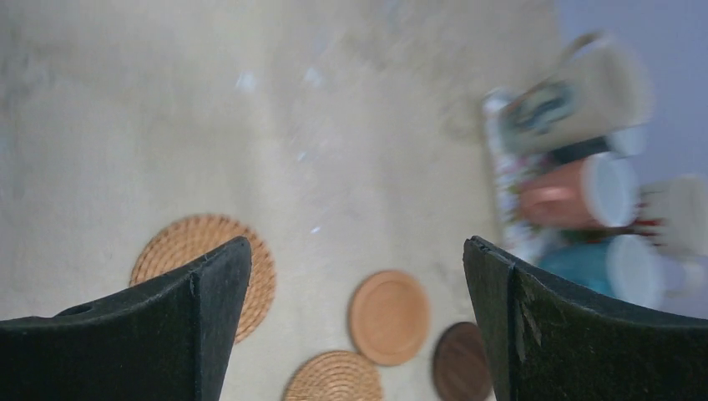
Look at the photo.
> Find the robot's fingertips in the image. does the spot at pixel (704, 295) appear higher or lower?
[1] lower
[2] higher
[1]
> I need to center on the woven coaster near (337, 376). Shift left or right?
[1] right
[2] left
[2]
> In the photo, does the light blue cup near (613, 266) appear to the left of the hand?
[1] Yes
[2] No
[2]
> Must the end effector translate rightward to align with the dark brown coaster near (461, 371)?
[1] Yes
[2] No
[1]
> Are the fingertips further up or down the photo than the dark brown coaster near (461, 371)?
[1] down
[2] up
[2]
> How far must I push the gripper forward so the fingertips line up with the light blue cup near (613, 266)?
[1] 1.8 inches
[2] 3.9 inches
[2]
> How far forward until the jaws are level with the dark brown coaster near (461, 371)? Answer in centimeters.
2.0 centimeters.
